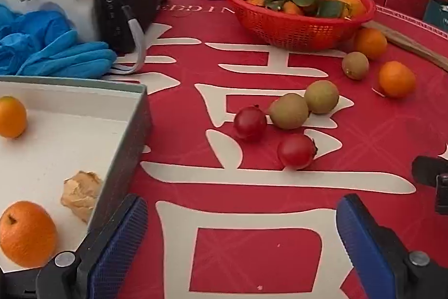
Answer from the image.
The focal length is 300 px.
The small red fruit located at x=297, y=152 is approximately 2.4 centimetres in width.
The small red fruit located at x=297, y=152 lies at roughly 18.0 centimetres from the camera.
